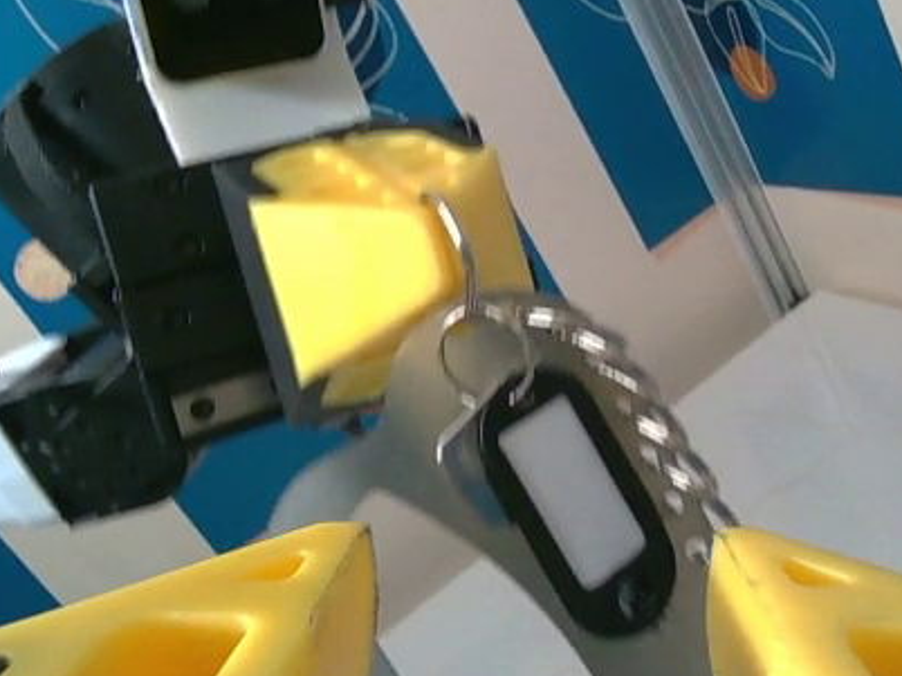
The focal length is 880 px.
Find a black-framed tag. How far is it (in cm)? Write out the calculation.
Pixel: (627, 600)
Edge pixels: (507, 380), (649, 627)
Size in pixels = √((649 − 507)² + (627 − 380)²) = 285 px
Physical size ≈ 4.7 cm
Distance = focal length × physical size / size in pixels = 880 × 4.7 / 285 = 14.5 cm
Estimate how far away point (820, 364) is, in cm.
84.9
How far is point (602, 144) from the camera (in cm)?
91.5
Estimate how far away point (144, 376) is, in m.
0.204
